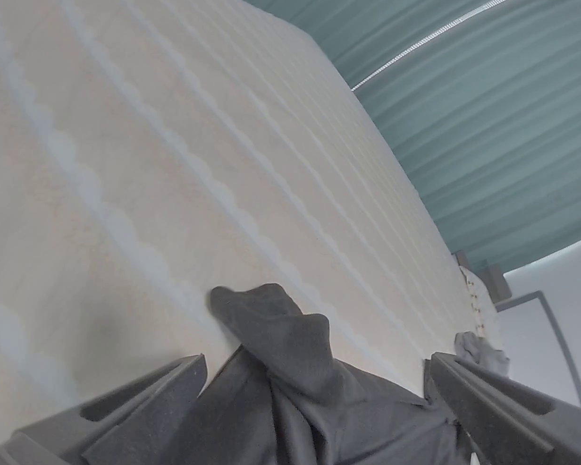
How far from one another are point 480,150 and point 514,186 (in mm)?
342

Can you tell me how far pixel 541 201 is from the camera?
3.548 ft

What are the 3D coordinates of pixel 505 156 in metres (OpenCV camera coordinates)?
(1.245, -0.462, 1.072)

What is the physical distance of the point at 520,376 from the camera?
0.829 m

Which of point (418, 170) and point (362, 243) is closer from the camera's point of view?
point (362, 243)

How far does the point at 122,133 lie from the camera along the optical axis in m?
0.144

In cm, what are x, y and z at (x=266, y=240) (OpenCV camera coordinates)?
(-2.0, 0.6, 20.2)

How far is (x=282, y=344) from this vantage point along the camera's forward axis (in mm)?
143

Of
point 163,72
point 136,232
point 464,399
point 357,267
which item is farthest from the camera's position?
point 357,267

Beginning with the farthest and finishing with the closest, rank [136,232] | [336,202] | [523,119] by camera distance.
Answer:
[523,119]
[336,202]
[136,232]

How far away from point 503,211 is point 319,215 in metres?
1.653

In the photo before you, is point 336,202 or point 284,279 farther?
point 336,202

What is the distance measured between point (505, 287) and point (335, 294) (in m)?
1.829

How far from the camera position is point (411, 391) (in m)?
0.260

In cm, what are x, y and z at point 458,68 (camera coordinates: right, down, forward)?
(86.0, -88.6, 95.7)

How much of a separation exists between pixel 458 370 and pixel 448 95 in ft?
4.906

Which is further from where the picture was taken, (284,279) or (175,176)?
(284,279)

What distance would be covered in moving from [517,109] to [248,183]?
1.586m

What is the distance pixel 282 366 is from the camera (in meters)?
0.138

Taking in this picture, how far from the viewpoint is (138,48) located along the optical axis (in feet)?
0.582

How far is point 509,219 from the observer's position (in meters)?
1.239

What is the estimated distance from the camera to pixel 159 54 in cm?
19.6

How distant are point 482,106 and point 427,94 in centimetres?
32.3
